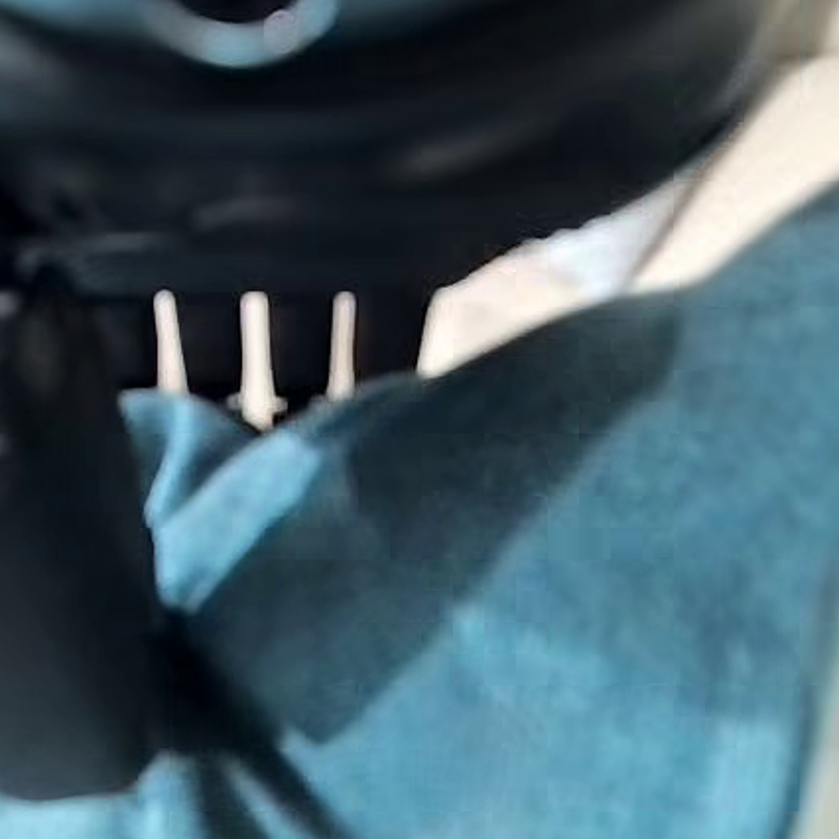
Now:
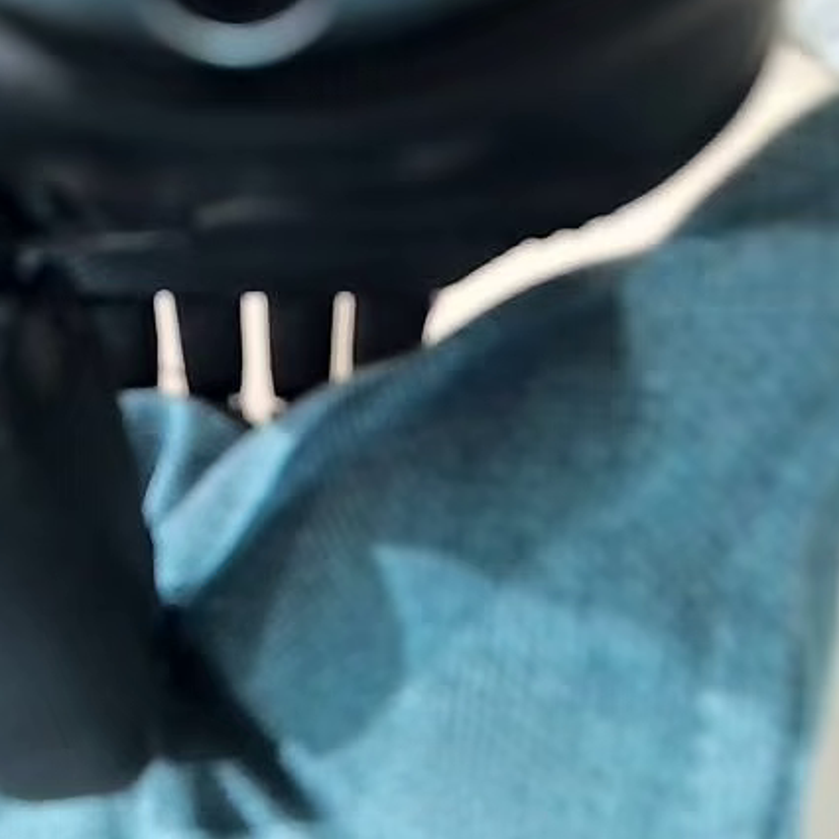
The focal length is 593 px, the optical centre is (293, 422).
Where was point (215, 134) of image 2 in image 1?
on the gripper
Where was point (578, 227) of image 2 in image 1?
on the gripper
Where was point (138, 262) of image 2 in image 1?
on the gripper
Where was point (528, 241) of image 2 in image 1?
on the gripper
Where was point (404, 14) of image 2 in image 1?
on the gripper
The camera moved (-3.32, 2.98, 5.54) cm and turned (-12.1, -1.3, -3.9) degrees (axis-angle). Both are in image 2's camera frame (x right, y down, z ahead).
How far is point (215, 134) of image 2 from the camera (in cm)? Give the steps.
Match in image 1: it moves with the camera, so can't triangulate
Depth by eye ≈ 5.3 cm
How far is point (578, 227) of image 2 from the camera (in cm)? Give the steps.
Match in image 1: it moves with the camera, so can't triangulate
Depth by eye ≈ 6.6 cm
